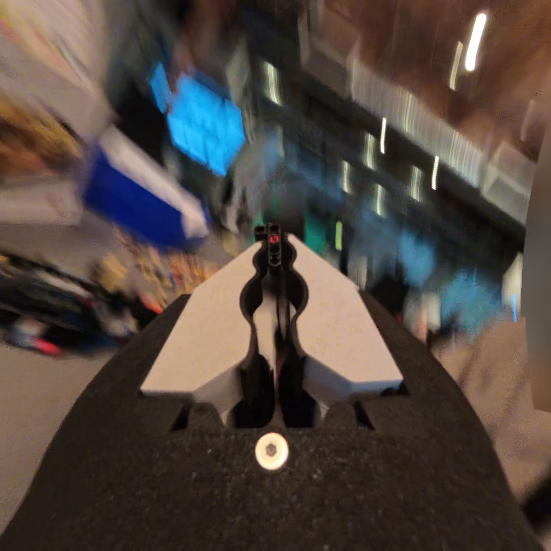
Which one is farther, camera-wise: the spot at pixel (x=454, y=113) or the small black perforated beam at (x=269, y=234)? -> the spot at pixel (x=454, y=113)
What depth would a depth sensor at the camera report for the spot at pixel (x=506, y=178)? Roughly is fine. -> 11 ft
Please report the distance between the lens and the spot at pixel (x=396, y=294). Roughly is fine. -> 8 ft
